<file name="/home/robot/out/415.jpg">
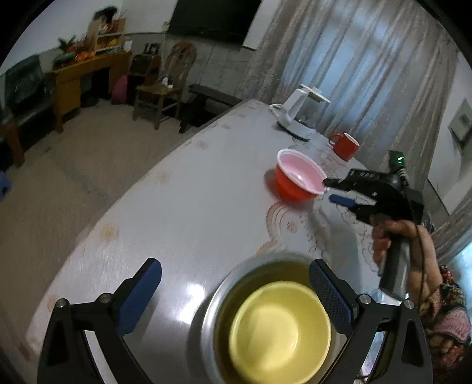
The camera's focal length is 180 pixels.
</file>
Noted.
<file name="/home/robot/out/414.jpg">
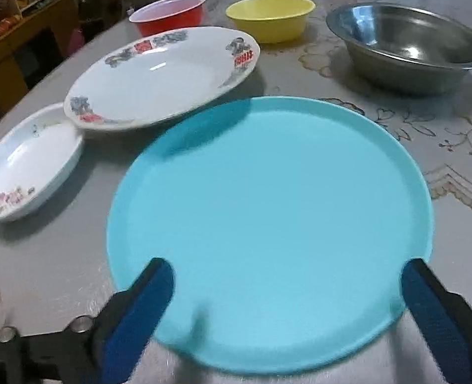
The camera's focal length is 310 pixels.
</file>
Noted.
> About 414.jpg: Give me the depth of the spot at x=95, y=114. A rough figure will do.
25 cm.
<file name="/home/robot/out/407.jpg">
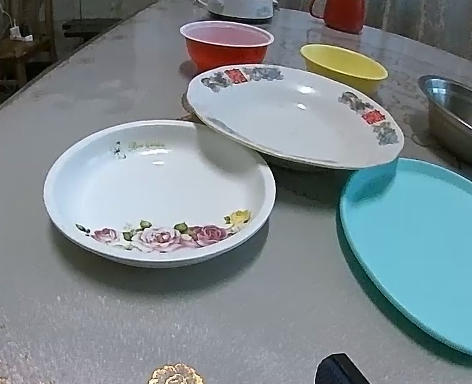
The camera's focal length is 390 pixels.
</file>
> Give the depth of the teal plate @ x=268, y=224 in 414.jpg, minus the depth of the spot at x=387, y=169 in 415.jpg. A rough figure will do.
-113 cm.
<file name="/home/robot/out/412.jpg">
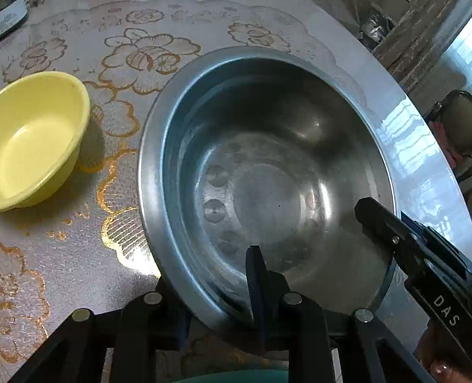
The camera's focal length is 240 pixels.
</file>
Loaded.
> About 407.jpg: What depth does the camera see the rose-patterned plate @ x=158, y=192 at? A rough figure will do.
28 cm.
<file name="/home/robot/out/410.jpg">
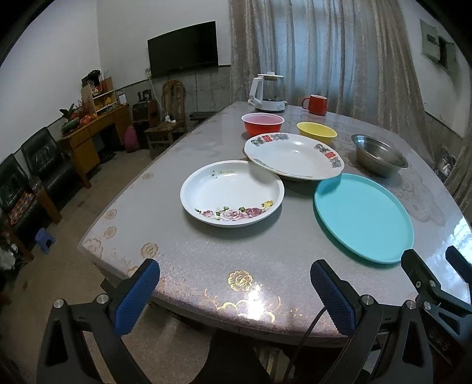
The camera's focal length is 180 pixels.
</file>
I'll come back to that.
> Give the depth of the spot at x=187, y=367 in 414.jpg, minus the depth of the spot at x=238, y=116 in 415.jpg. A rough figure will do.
-36 cm.
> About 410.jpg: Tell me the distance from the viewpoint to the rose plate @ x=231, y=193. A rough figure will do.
29 cm.
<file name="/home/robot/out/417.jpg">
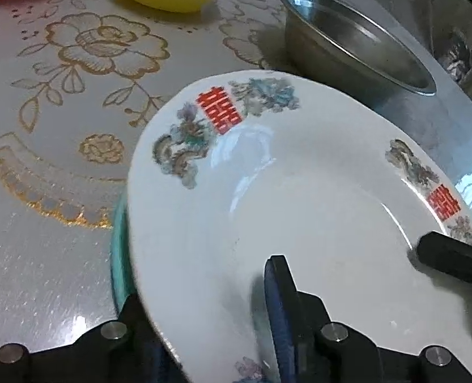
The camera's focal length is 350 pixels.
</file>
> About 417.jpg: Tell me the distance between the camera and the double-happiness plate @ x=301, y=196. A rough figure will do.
17 cm.
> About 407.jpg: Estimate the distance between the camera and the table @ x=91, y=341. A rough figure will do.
18 cm.
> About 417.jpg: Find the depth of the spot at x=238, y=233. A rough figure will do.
14 cm.
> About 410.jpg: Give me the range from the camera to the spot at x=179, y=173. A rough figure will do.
36 cm.
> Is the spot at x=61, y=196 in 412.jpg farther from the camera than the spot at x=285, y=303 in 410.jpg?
No.
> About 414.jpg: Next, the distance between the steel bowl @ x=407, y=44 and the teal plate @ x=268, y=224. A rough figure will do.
28 cm.
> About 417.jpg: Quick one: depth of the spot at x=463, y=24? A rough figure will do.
211 cm.
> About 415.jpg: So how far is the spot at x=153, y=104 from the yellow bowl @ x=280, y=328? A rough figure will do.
220 cm.
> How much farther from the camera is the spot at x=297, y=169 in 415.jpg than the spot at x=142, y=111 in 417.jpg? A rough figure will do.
17 cm.
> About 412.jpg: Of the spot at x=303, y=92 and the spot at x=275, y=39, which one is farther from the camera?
The spot at x=275, y=39.
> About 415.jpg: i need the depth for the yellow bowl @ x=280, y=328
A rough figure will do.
17 cm.
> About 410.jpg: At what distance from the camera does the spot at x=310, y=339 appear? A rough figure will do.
14 cm.
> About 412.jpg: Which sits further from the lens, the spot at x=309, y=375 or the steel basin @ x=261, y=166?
The steel basin @ x=261, y=166.
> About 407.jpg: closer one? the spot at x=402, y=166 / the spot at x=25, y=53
The spot at x=402, y=166.
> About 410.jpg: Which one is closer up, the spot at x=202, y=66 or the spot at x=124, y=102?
The spot at x=202, y=66.
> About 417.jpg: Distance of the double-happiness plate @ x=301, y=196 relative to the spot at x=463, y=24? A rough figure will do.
295 cm.
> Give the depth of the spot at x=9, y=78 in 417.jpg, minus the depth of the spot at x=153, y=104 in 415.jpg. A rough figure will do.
-150 cm.
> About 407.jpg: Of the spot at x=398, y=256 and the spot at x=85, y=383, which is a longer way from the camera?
The spot at x=398, y=256.
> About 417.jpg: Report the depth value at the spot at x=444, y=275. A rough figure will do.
17 cm.
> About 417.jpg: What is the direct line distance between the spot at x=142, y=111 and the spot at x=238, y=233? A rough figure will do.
9 cm.
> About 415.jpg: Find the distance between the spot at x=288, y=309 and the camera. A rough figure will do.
18 cm.
